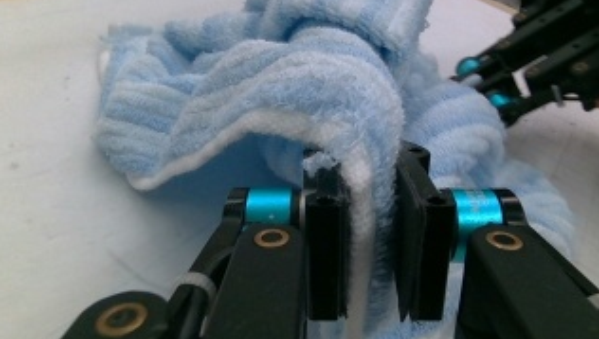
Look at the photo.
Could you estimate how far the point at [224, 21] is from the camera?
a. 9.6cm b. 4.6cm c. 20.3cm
c

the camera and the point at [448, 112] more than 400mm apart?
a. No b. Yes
a

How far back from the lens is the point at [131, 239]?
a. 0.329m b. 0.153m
b

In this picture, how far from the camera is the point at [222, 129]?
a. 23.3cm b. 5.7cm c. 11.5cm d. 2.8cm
c

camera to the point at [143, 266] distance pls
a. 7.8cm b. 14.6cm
b

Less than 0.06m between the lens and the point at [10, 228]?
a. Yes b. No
b

